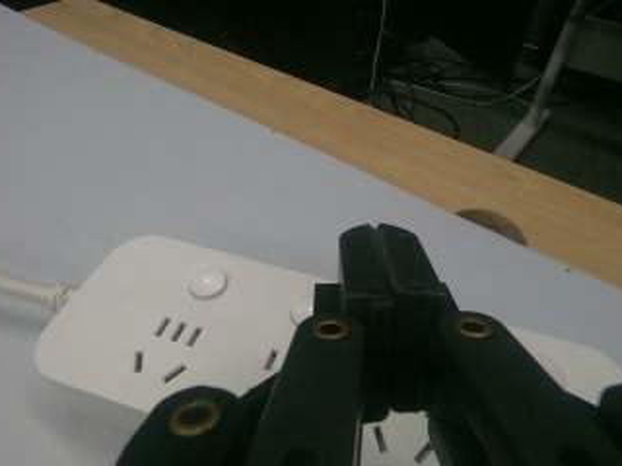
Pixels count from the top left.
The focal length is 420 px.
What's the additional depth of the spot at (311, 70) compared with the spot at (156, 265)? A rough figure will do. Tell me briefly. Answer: Approximately 130 centimetres.
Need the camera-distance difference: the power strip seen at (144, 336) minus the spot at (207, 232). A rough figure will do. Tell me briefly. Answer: Estimated -8 centimetres.
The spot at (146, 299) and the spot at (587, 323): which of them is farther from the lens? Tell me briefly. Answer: My answer is the spot at (587, 323).
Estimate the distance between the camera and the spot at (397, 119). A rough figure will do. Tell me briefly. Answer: Its depth is about 34 centimetres.
